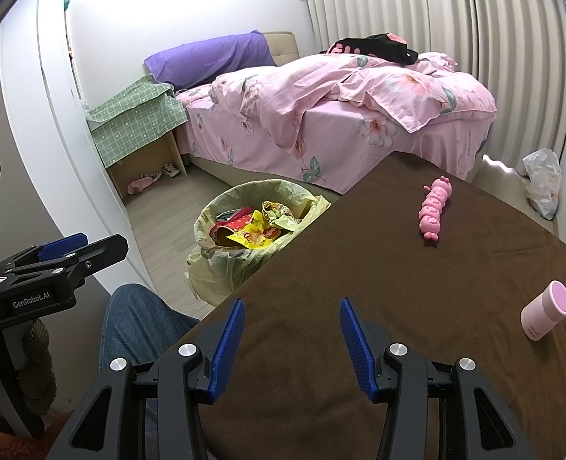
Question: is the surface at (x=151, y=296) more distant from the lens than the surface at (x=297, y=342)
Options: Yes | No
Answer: Yes

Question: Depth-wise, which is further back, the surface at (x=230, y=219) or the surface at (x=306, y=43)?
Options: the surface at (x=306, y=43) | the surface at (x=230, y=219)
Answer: the surface at (x=306, y=43)

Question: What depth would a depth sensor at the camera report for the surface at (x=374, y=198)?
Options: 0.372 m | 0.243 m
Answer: 0.372 m

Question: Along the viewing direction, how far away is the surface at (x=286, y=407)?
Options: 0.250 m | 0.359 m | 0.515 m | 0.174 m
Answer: 0.174 m

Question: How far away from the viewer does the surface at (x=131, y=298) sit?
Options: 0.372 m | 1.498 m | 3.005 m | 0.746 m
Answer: 0.372 m

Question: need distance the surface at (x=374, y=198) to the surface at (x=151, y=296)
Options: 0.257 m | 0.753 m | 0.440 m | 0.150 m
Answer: 0.440 m

